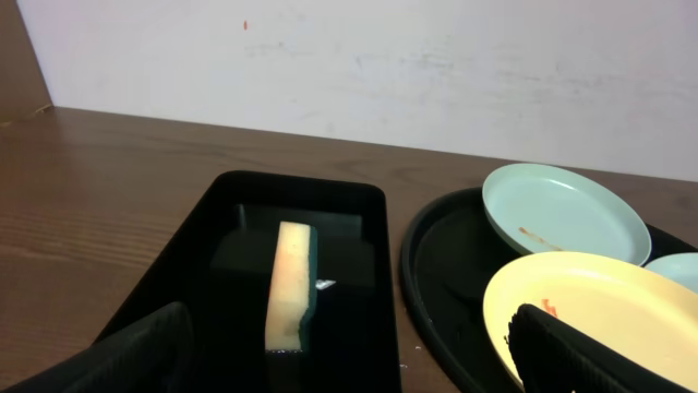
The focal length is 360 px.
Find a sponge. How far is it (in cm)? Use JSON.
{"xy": [295, 273], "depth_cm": 25.7}
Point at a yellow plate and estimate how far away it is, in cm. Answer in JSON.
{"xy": [624, 305], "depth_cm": 30.2}
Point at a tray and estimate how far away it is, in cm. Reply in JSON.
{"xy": [454, 252], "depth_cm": 38.0}
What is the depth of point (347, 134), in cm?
59.3
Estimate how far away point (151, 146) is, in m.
0.526
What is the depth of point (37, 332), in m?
0.260
